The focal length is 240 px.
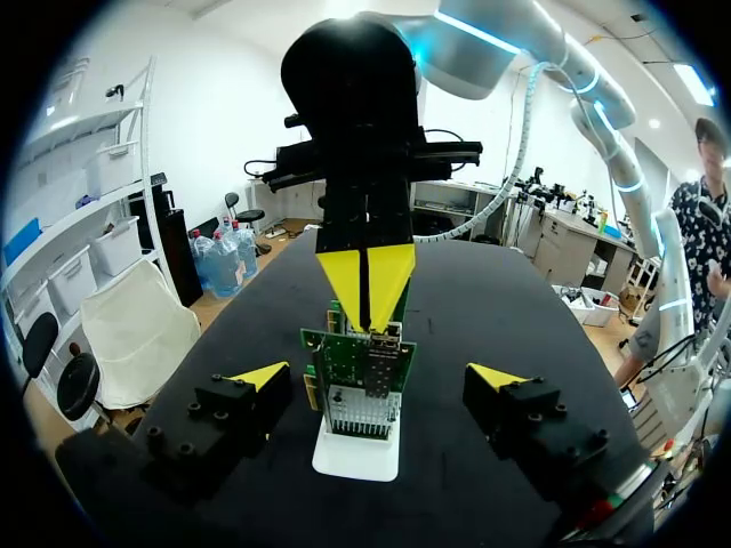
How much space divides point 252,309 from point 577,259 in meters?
2.214

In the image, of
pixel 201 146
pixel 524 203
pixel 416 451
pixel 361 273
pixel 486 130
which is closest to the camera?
pixel 361 273

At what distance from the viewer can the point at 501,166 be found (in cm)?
243.0

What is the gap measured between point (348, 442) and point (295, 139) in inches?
139.10

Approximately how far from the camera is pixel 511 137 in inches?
86.47

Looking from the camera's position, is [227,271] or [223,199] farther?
[223,199]

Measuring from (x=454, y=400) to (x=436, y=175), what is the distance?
0.791 ft

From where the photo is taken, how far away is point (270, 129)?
2453mm

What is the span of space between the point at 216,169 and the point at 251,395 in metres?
2.614

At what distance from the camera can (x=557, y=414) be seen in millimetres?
52

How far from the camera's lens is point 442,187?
2649 millimetres

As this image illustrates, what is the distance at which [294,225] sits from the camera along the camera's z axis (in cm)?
305.5

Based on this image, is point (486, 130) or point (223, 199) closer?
point (223, 199)

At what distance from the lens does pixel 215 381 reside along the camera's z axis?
63 mm

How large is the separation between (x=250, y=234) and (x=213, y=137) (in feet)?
3.810

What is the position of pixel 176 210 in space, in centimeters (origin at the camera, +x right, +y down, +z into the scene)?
(-142.9, -49.1, 122.1)

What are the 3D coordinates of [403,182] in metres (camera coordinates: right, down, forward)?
(0.015, -0.054, 0.126)

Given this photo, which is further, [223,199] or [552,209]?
[223,199]

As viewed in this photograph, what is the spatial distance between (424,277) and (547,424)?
0.455m

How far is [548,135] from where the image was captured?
203.6 centimetres

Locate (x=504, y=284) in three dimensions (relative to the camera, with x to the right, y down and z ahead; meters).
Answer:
(0.289, 0.013, 0.491)

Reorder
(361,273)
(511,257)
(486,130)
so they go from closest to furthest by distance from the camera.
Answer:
(361,273) → (511,257) → (486,130)

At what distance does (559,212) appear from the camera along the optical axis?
1.816 meters
